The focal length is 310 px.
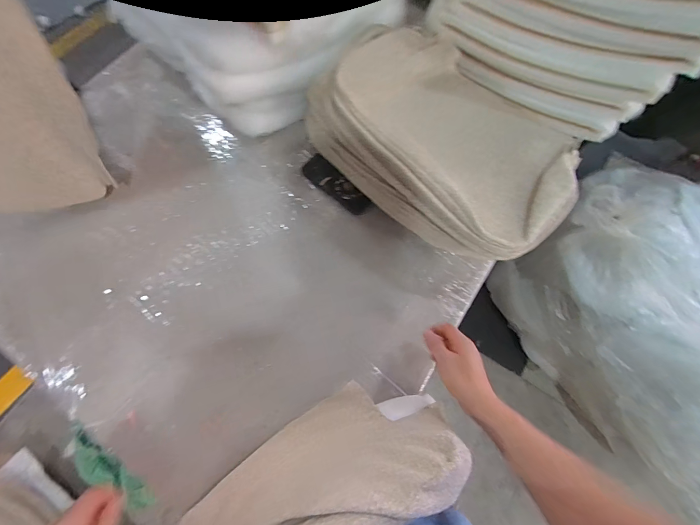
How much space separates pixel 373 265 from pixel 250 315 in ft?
0.83

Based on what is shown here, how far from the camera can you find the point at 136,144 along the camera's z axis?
690 mm

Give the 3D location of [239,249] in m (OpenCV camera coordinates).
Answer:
(-0.217, -0.026, 0.616)

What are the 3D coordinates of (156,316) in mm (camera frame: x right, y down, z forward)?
(-355, 99, 578)

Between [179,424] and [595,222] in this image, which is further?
[595,222]

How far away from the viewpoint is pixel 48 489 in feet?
3.48

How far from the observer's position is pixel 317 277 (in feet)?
2.00

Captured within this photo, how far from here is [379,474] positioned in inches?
14.37

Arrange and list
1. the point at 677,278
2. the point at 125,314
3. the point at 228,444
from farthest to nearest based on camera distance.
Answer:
the point at 677,278
the point at 125,314
the point at 228,444

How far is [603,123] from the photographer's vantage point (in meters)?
0.69

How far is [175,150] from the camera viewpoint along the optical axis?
0.69 metres

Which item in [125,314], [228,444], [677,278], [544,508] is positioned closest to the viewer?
[544,508]

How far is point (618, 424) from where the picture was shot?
0.91 meters

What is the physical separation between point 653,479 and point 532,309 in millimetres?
531

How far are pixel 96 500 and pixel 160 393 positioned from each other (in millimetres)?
178

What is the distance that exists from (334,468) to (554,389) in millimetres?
1187

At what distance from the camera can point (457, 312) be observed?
0.62 meters

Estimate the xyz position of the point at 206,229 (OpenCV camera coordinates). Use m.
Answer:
(-0.286, -0.066, 0.626)

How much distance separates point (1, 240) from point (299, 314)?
1.905 feet

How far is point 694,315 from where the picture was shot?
77.9 cm

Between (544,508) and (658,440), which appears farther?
(658,440)

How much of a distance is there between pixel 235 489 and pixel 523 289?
3.333 feet

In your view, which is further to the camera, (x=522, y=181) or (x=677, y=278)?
(x=677, y=278)
